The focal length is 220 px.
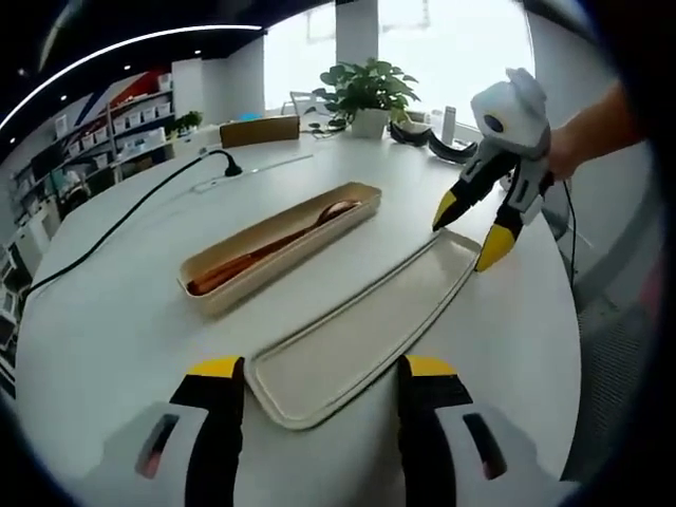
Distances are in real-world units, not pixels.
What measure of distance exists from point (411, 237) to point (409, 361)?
0.514ft

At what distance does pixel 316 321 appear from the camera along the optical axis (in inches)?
5.71

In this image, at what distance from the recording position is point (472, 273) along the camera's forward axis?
18.5 cm

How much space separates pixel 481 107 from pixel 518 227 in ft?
0.374

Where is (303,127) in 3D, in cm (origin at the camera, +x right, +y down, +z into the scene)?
(-10.1, -49.5, 76.0)

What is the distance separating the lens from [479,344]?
12.5cm

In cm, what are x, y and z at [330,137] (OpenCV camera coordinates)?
(0.2, -45.0, 77.3)

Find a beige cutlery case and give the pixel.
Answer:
[281, 248]

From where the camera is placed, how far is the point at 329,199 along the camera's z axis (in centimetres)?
25.8

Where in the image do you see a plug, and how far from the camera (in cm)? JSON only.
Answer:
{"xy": [233, 169], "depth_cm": 39.3}

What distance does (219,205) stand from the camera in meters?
0.291

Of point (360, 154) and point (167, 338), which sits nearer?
point (167, 338)

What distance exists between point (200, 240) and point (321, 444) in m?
0.227

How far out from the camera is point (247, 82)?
138.78 inches

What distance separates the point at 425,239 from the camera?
227 mm

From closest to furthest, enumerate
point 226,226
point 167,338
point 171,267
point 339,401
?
point 339,401, point 167,338, point 171,267, point 226,226

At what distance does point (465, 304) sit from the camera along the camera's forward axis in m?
0.155

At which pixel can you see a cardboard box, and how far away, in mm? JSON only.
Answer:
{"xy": [259, 129], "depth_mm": 704}

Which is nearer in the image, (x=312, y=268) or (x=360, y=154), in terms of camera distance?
(x=312, y=268)

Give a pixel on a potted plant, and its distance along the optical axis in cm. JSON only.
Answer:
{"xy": [364, 90], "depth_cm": 68.4}

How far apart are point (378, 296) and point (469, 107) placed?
2.486 m
